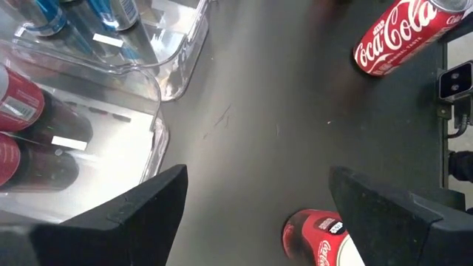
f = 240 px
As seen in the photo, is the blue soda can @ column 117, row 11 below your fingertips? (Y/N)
N
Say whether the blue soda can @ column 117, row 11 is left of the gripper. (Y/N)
Y
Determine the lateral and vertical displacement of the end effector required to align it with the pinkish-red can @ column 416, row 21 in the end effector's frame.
right 176 mm and up 84 mm
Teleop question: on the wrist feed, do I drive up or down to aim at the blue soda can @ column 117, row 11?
up
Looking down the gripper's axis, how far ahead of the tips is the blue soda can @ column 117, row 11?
roughly 224 mm
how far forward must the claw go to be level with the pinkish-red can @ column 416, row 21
roughly 179 mm
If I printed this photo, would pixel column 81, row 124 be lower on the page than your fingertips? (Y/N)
N
